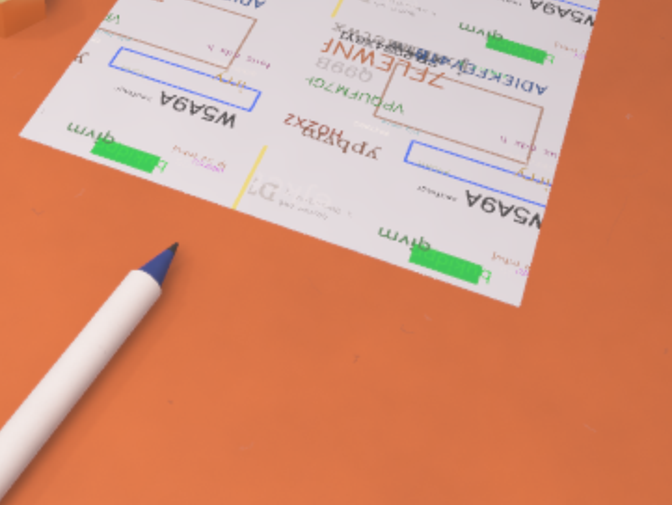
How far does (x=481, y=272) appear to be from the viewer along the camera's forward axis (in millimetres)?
426

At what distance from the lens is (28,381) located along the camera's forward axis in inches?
14.56

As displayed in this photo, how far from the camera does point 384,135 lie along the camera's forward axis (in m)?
0.464

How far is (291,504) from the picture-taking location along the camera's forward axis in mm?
357

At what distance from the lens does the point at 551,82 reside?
49.9cm

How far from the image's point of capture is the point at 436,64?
49.6 centimetres

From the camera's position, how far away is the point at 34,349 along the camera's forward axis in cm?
37.8
